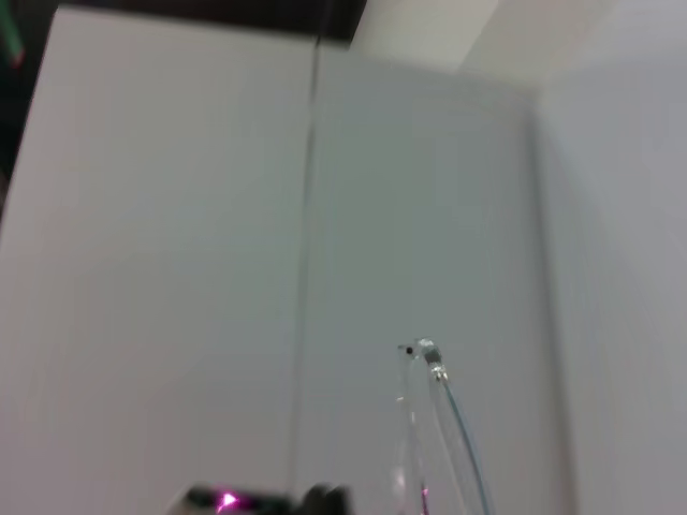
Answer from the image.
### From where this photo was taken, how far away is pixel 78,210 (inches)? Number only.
33.2

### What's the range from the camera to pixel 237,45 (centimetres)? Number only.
100.2

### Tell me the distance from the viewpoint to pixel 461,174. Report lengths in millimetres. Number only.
1026

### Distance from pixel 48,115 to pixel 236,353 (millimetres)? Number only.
414

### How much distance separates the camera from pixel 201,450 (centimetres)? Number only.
76.9

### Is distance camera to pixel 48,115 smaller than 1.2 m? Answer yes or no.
yes

